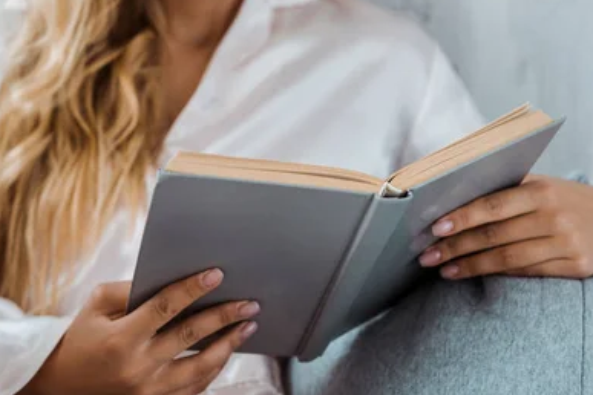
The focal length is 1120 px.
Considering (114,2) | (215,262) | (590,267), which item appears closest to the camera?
(215,262)

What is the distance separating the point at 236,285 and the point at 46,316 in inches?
15.3

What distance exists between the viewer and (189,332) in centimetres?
102

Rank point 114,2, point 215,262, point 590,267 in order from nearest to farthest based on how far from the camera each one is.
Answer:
1. point 215,262
2. point 590,267
3. point 114,2

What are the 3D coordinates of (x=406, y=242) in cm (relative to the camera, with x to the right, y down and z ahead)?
(10, 4, 104)

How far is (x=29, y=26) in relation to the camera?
140cm

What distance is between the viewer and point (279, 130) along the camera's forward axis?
1385mm

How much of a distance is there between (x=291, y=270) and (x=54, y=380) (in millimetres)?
318

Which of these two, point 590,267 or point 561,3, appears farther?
point 561,3

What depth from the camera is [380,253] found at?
3.33ft

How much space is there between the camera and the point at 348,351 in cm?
125

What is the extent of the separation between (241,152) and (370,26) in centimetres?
23

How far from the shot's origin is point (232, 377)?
1.32 m

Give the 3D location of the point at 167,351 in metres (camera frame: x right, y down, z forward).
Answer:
(-0.12, 0.14, 1.03)

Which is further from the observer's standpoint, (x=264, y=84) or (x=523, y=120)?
(x=264, y=84)

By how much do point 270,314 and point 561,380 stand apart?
0.90 ft

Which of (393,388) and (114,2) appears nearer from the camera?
(393,388)

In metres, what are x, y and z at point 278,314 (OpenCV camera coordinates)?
(-0.02, 0.11, 1.05)

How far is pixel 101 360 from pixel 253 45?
498 millimetres

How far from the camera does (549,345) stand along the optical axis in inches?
41.9

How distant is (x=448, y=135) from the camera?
1.41 meters

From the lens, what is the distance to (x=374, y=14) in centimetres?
145

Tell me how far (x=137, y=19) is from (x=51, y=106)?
0.60 feet
